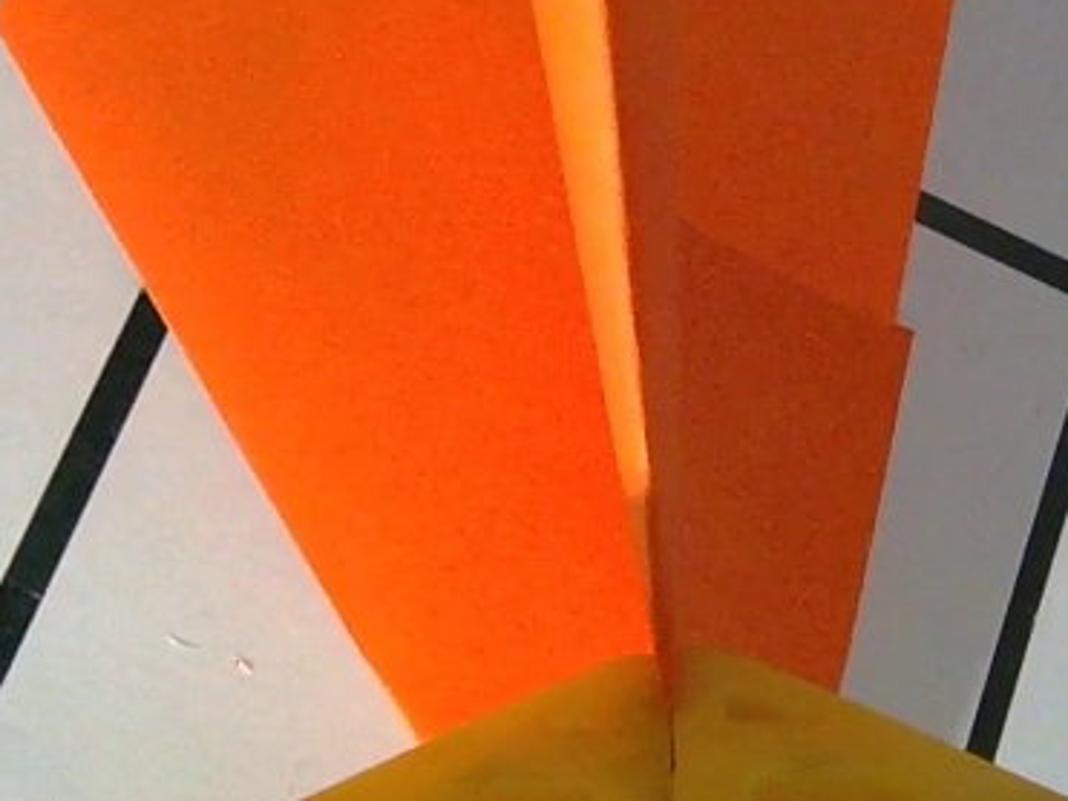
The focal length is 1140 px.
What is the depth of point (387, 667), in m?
0.112
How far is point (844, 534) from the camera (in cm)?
12.6
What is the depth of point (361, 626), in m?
0.112
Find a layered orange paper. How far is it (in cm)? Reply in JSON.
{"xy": [476, 12], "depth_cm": 12.1}
